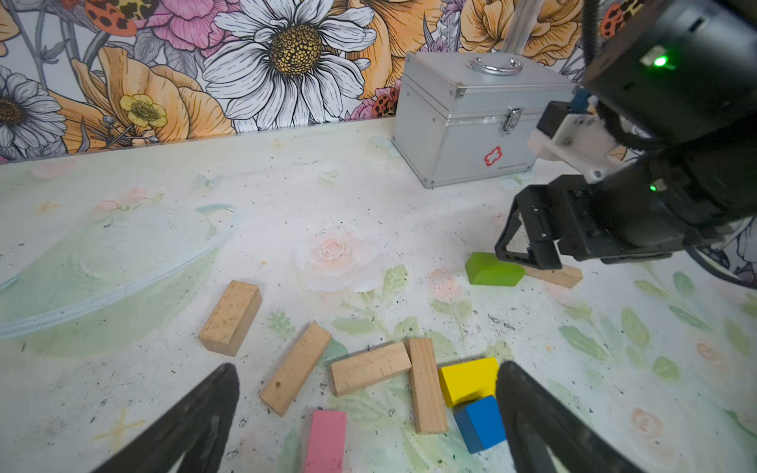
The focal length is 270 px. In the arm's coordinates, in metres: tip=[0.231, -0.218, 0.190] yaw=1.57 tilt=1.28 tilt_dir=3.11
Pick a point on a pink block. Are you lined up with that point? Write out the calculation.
Pink block: at (325, 442)
Where the gripper would land if it went straight down: (343, 460)
Offset right in the image ≈ -0.015 m
Offset up in the image ≈ 0.010 m
Image right, in the arm's axes = (cos(yaw), sin(yaw)) = (cos(1.57), sin(1.57)) = (0.001, 1.000)
Image up, in the arm's axes = (-sin(yaw), cos(yaw)) = (-1.000, 0.001)
Move = offset right * image right + offset up * image up = -0.015 * (0.001, 1.000) + 0.010 * (-1.000, 0.001) = (-0.010, -0.015) m
Target = tip + move = (0.231, -0.218) + (-0.010, -0.015) = (0.221, -0.233) m
Length of the move = sqrt((-0.010)^2 + (-0.015)^2) = 0.018 m
Lined up (within 0.02 m)? 0.018 < 0.02, so yes
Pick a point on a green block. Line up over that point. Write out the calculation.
Green block: at (491, 270)
Where the gripper would land if it went straight down: (343, 460)
Offset right in the image ≈ 0.171 m
Offset up in the image ≈ 0.168 m
Image right, in the arm's axes = (cos(yaw), sin(yaw)) = (cos(1.57), sin(1.57)) = (0.001, 1.000)
Image up, in the arm's axes = (-sin(yaw), cos(yaw)) = (-1.000, 0.001)
Move = offset right * image right + offset up * image up = 0.171 * (0.001, 1.000) + 0.168 * (-1.000, 0.001) = (-0.168, 0.171) m
Target = tip + move = (0.231, -0.218) + (-0.168, 0.171) = (0.063, -0.047) m
Length of the move = sqrt((-0.168)^2 + 0.171^2) = 0.240 m
Lined up before the move (within 0.02 m)? 0.240 >= 0.02, so no
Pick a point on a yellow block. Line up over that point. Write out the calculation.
Yellow block: at (466, 378)
Where the gripper would land if it went straight down: (343, 460)
Offset right in the image ≈ 0.113 m
Offset up in the image ≈ 0.056 m
Image right, in the arm's axes = (cos(yaw), sin(yaw)) = (cos(1.57), sin(1.57)) = (0.001, 1.000)
Image up, in the arm's axes = (-sin(yaw), cos(yaw)) = (-1.000, 0.001)
Move = offset right * image right + offset up * image up = 0.113 * (0.001, 1.000) + 0.056 * (-1.000, 0.001) = (-0.056, 0.113) m
Target = tip + move = (0.231, -0.218) + (-0.056, 0.113) = (0.175, -0.105) m
Length of the move = sqrt((-0.056)^2 + 0.113^2) = 0.126 m
Lined up before the move (within 0.02 m)? 0.126 >= 0.02, so no
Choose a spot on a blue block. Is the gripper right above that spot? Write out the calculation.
Blue block: at (481, 422)
Where the gripper would land if it went straight down: (343, 460)
Offset right in the image ≈ 0.111 m
Offset up in the image ≈ 0.021 m
Image right, in the arm's axes = (cos(yaw), sin(yaw)) = (cos(1.57), sin(1.57)) = (0.001, 1.000)
Image up, in the arm's axes = (-sin(yaw), cos(yaw)) = (-1.000, 0.001)
Move = offset right * image right + offset up * image up = 0.111 * (0.001, 1.000) + 0.021 * (-1.000, 0.001) = (-0.021, 0.111) m
Target = tip + move = (0.231, -0.218) + (-0.021, 0.111) = (0.210, -0.107) m
Length of the move = sqrt((-0.021)^2 + 0.111^2) = 0.113 m
Lined up (within 0.02 m)? 0.113 >= 0.02, so no
